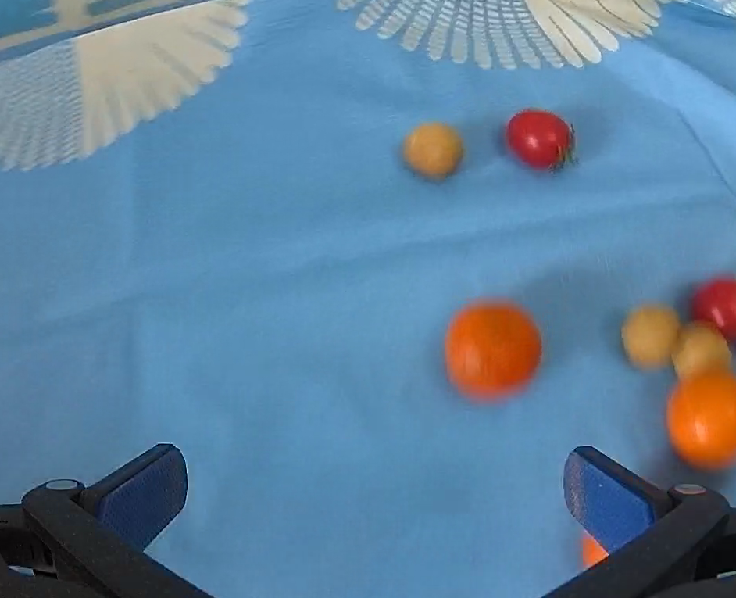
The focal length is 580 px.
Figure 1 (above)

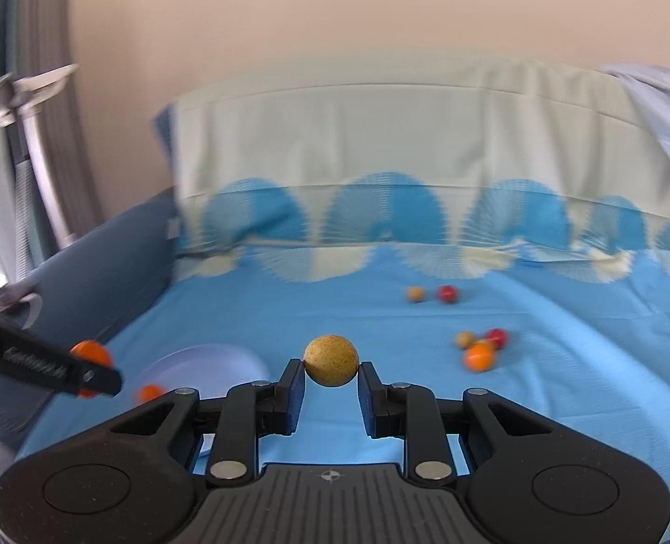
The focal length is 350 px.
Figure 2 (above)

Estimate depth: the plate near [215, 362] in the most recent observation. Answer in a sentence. The plate near [215, 362] in the most recent observation is at a depth of 46cm.
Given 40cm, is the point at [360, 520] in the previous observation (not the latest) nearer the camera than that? yes
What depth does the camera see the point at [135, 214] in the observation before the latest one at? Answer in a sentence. The point at [135, 214] in the observation before the latest one is at a depth of 28cm.
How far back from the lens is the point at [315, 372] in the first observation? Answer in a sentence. The distance between the camera and the point at [315, 372] in the first observation comes out to 24cm.
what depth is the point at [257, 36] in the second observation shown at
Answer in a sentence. The z-distance from the camera to the point at [257, 36] in the second observation shown is 72cm.
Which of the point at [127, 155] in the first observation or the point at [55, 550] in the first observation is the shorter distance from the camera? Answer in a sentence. Measured from the camera, the closer of the point at [127, 155] in the first observation and the point at [55, 550] in the first observation is the point at [55, 550] in the first observation.
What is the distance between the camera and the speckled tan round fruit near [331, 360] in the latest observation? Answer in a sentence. The speckled tan round fruit near [331, 360] in the latest observation has a depth from the camera of 13cm.
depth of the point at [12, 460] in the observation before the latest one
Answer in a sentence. The distance between the camera and the point at [12, 460] in the observation before the latest one comes out to 22cm.
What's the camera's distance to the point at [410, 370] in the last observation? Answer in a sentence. Measured from the camera, the point at [410, 370] in the last observation is 43cm away.
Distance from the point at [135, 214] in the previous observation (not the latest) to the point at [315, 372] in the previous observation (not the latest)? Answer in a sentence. In the real scene, the point at [315, 372] in the previous observation (not the latest) and the point at [135, 214] in the previous observation (not the latest) are separated by 13cm, point to point.
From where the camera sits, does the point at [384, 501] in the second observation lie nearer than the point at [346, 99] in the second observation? yes
